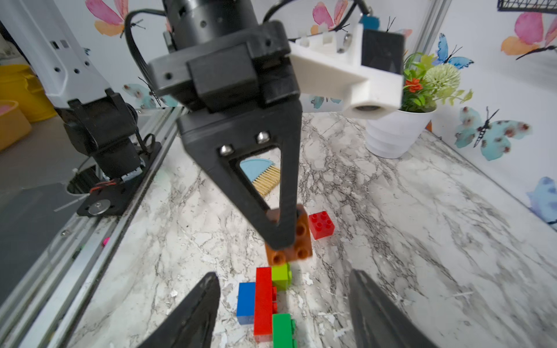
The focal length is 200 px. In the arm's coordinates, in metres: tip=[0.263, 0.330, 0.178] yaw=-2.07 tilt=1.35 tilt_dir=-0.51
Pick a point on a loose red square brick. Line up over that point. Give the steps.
Loose red square brick: at (321, 225)
Going straight down, the gripper lands: below the picture
Offset right in the picture ≈ 0.067 m
Offset up in the picture ≈ 0.140 m
Picture right, in the arm's axes = (cos(yaw), sin(yaw)) = (cos(-2.07), sin(-2.07)) = (-0.479, -0.878)
Picture up, in the arm's axes = (-sin(yaw), cos(yaw)) = (0.878, -0.479)
Move = offset right × picture right + offset up × picture up = 0.067 × (-0.479, -0.878) + 0.140 × (0.878, -0.479) = (0.091, -0.126) m
Goal = tip + move = (0.263, 0.330) + (0.091, -0.126) = (0.354, 0.204) m
Length of the move = √(0.091² + (-0.126)²) = 0.155 m
Lined up before moving (within 0.02 m)? 0.155 ≥ 0.02, so no
